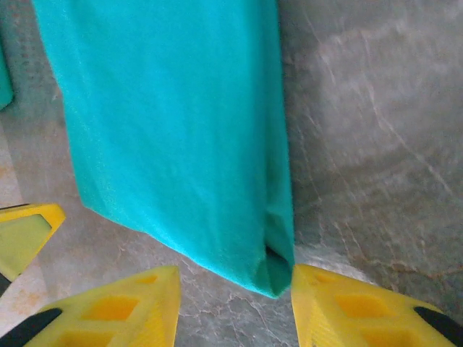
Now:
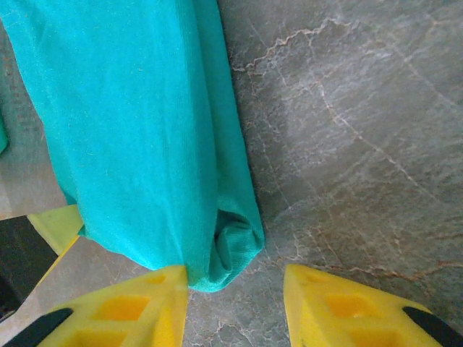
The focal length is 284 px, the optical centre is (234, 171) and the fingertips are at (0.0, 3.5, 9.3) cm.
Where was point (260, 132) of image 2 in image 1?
[300, 125]
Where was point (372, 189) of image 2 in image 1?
[406, 192]
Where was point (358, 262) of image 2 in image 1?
[381, 256]
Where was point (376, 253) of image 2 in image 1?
[400, 250]
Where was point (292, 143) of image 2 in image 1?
[332, 140]
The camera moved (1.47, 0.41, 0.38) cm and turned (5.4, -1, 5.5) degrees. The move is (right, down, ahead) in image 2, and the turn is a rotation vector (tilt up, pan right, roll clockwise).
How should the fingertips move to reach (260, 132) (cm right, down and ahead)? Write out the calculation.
Same point in image 1: (300, 125)
Lens distortion: small
Corrected for the turn = (300, 125) rotated by (-5.4, 1, -5.5) degrees = (301, 146)
Parallax in x = 301 - 260 = 41 px
Pixels from centre = 301 - 234 = 67 px
Depth = (focal length × move right - pixels from centre × move ahead) / parallax = (284 × 1.47 - 67 × 0.38) / 41 = (417.48 - 25.46) / 41 = 392.02 / 41 = 9.6 cm
Right of the camera = (x - centre x) × depth / focal length = (260 - 234) × 9.6 / 284 = 0.9 cm
Down from the camera = (y - centre y) × depth / focal length = (132 - 171) × 9.6 / 284 = -1.3 cm
Offset = (right, down, depth) - fingertips = (0.9, -1.3, 9.6) - (0.0, 3.5, 9.3) = (0.9, -4.8, 0.3) cm
If I closed now, would that point be between the fingertips? no
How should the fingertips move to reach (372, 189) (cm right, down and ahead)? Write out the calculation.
Same point in image 1: (406, 192)
Lens distortion: small
Corrected for the turn = (406, 192) rotated by (-5.4, 1, -5.5) degrees = (417, 202)
Parallax in x = 417 - 372 = 45 px
Pixels from centre = 417 - 234 = 183 px
Depth = (focal length × move right - pixels from centre × move ahead) / parallax = (284 × 1.47 - 183 × 0.38) / 45 = (417.48 - 69.54) / 45 = 347.94 / 45 = 7.7 cm
Right of the camera = (x - centre x) × depth / focal length = (372 - 234) × 7.7 / 284 = 3.7 cm
Down from the camera = (y - centre y) × depth / focal length = (189 - 171) × 7.7 / 284 = 0.5 cm
Offset = (right, down, depth) - fingertips = (3.7, 0.5, 7.7) - (0.0, 3.5, 9.3) = (3.7, -3.0, -1.6) cm
If I closed now, would that point be between the fingertips? no
